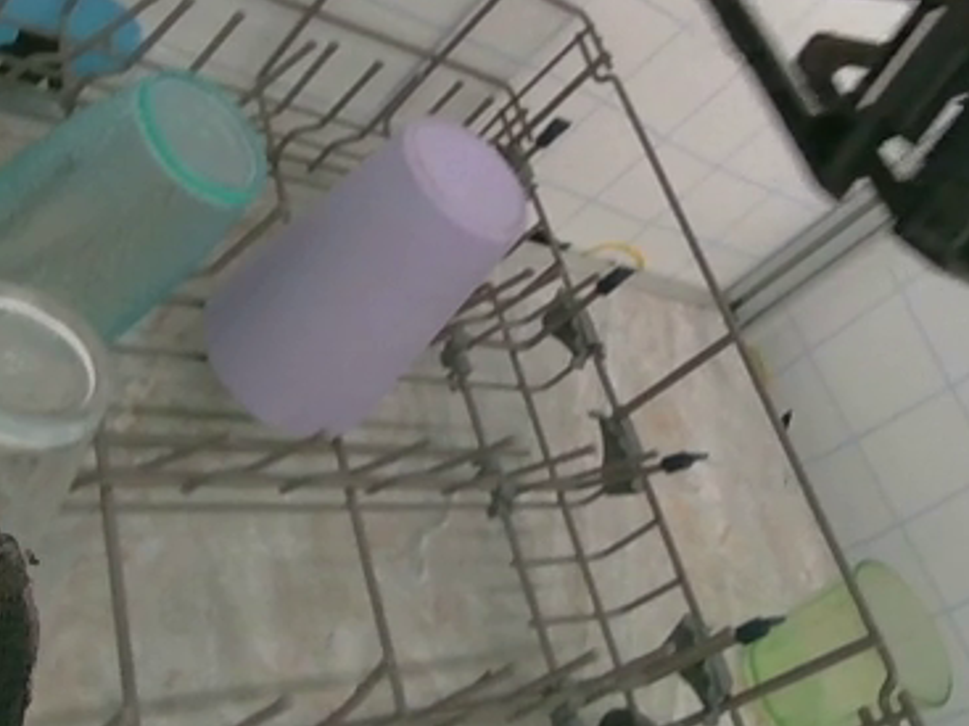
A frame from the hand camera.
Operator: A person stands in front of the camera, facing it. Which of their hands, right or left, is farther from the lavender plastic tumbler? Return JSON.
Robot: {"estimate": "left"}
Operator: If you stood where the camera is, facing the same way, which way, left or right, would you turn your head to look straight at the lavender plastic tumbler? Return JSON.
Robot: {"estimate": "left"}
